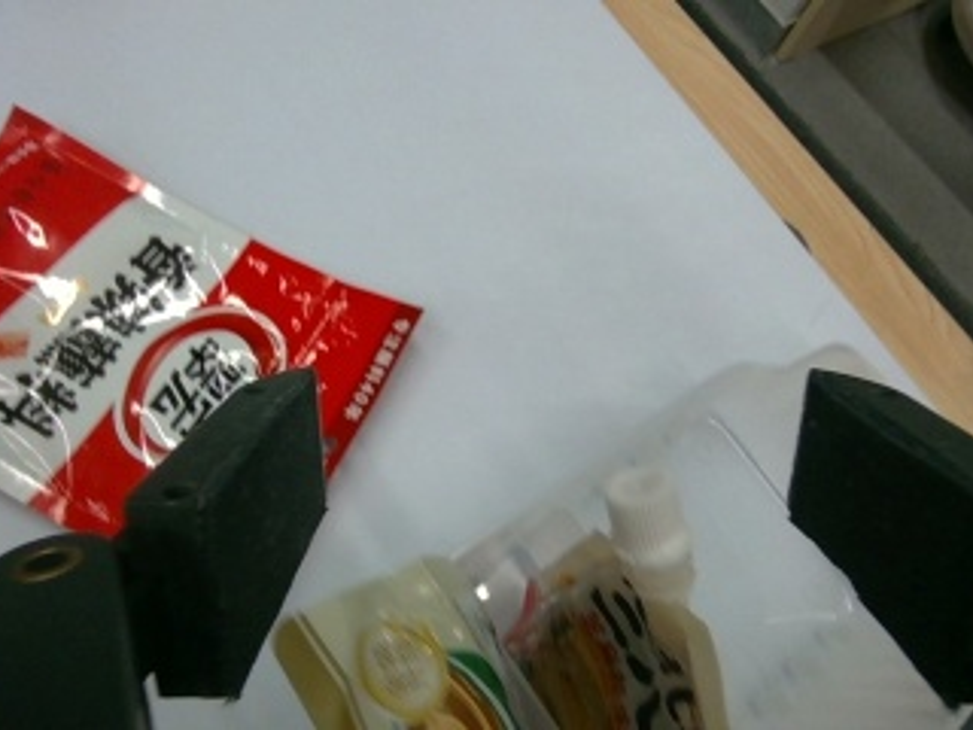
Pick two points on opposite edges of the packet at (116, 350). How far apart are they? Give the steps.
True size: about 15.7 cm
Opposite edges: (37, 508), (189, 207)
Size in the image = sqrt((189 - 37)^2 + (508 - 207)^2) = 337 px
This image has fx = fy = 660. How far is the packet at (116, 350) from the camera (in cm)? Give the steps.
Distance from the camera = focal length * true size / size in the image = 660 * 15.7 / 337 = 30.7 cm
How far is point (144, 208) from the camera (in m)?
0.327
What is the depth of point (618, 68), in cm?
45.4
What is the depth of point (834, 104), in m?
1.465
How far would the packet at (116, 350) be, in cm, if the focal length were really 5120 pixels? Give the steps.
Distance from the camera = focal length * true size / size in the image = 5120 * 15.7 / 337 = 238.5 cm
